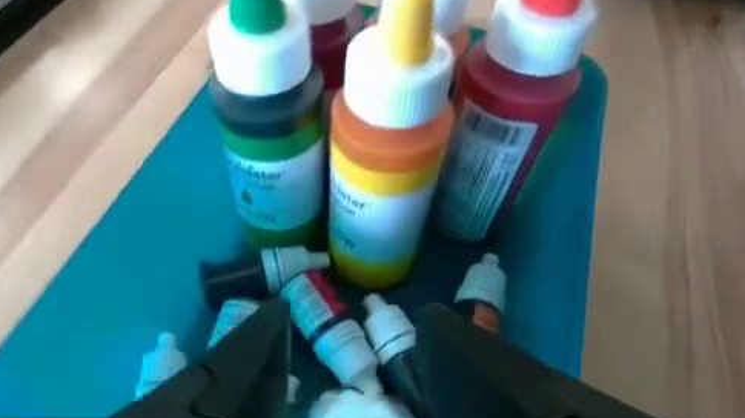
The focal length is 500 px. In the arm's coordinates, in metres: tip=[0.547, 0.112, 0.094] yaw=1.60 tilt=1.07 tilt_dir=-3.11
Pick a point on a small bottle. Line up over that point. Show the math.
Small bottle: pixel (518, 72)
Spot straight below the gripper: (354, 409)
Gap right in the image ≈ 0.049 m
Gap up in the image ≈ 0.074 m
Image right, in the arm's axes = (cos(yaw), sin(yaw)) = (cos(1.60), sin(1.60)) = (-0.029, 1.000)
Image up, in the arm's axes = (-sin(yaw), cos(yaw)) = (-1.000, -0.029)
Move = gap right × image right + gap up × image up = 0.049 × (-0.029, 1.000) + 0.074 × (-1.000, -0.029) = (-0.075, 0.047) m
New position = tip + move = (0.547, 0.112) + (-0.075, 0.047) = (0.472, 0.159) m
Length of the move = √((-0.075)² + 0.047²) = 0.089 m
Lined up before moving (within 0.02 m)? 0.089 ≥ 0.02, so no
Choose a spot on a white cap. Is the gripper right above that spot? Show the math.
White cap: pixel (484, 286)
Spot straight below the gripper: (354, 409)
Gap right in the image ≈ 0.049 m
Gap up in the image ≈ 0.047 m
Image right, in the arm's axes = (cos(yaw), sin(yaw)) = (cos(1.60), sin(1.60)) = (-0.029, 1.000)
Image up, in the arm's axes = (-sin(yaw), cos(yaw)) = (-1.000, -0.029)
Move = gap right × image right + gap up × image up = 0.049 × (-0.029, 1.000) + 0.047 × (-1.000, -0.029) = (-0.048, 0.048) m
New position = tip + move = (0.547, 0.112) + (-0.048, 0.048) = (0.499, 0.160) m
Length of the move = √((-0.048)² + 0.048²) = 0.068 m
Lined up (within 0.02 m)? 0.068 ≥ 0.02, so no
